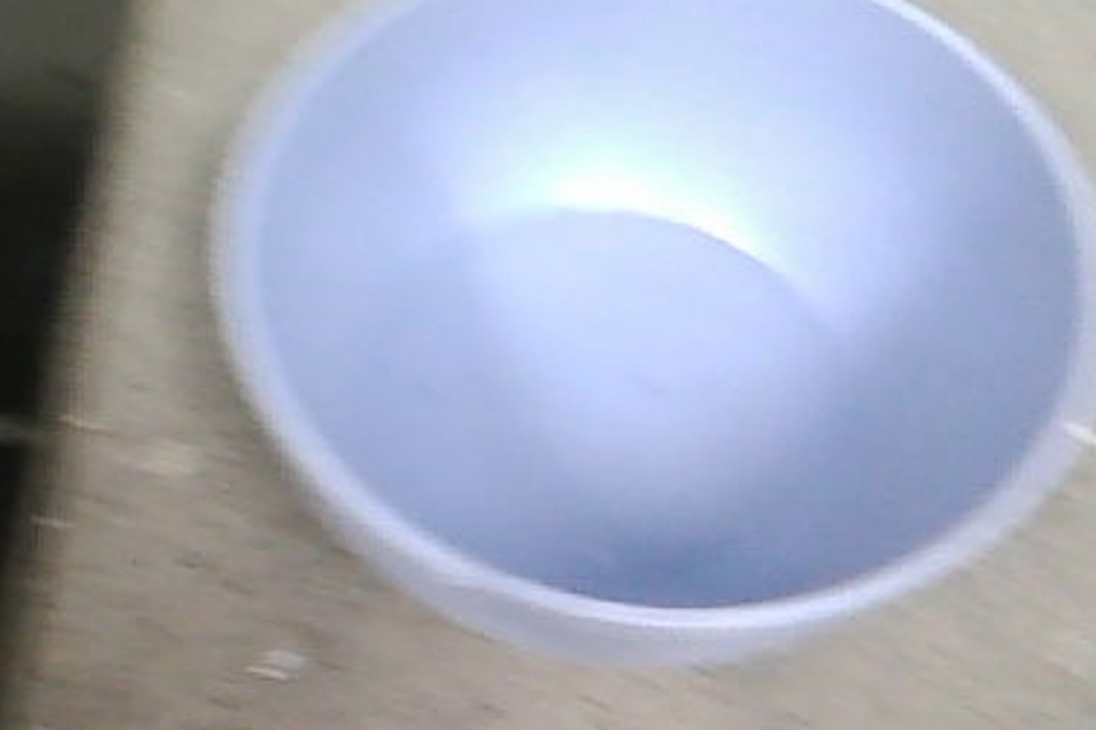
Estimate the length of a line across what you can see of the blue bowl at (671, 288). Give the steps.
Physical span ≈ 14.8 cm
Edge pixels: (277, 439), (1050, 125)
Span in pixels = sqrt((1050 - 277)^2 + (439 - 125)^2) = 834 px
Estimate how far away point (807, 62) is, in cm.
28.8
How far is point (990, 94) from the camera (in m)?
0.257
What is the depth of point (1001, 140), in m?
0.256
